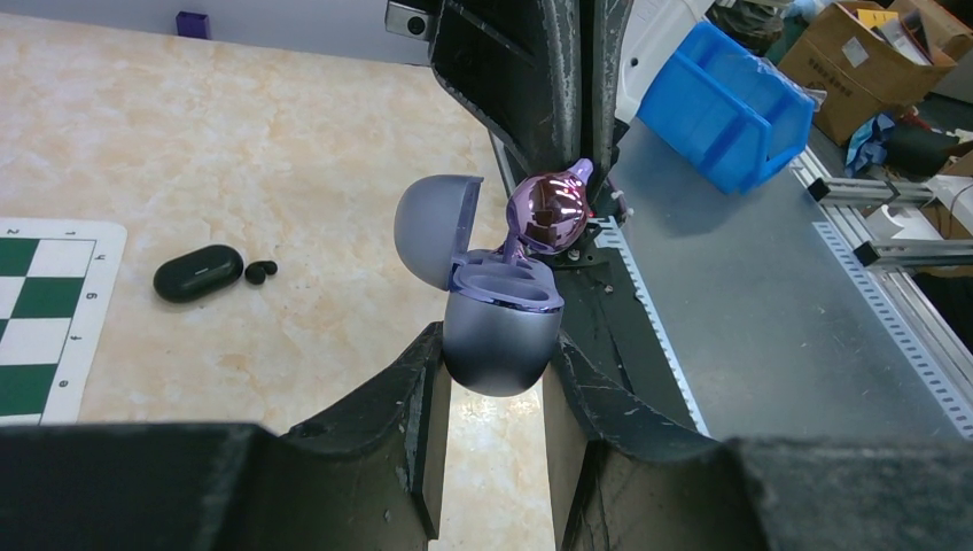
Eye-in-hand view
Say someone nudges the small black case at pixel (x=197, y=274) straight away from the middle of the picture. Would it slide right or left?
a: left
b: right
a
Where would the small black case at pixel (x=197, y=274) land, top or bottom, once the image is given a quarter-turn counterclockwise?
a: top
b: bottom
b
